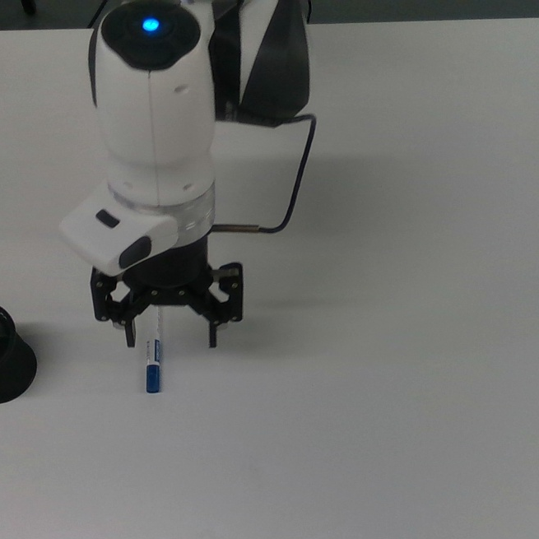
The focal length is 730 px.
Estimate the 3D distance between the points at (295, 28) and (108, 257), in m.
0.233
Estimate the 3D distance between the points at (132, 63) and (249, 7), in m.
0.143
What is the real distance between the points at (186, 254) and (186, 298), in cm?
7.1
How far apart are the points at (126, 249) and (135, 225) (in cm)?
2.1
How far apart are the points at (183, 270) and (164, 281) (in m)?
0.021
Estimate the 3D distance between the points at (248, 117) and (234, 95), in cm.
3.3
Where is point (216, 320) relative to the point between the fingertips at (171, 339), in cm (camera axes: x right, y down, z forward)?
5.0, -2.1, -3.8
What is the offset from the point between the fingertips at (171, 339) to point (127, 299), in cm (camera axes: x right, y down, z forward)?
-3.7, -4.1, -4.0
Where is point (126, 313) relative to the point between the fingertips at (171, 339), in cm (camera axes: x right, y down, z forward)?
-3.5, -2.8, -5.3
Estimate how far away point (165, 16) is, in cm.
50.7
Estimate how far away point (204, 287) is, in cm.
68.9
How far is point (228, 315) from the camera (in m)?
0.721
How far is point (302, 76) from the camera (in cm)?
59.6
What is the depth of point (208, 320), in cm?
72.5
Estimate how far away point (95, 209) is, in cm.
58.5
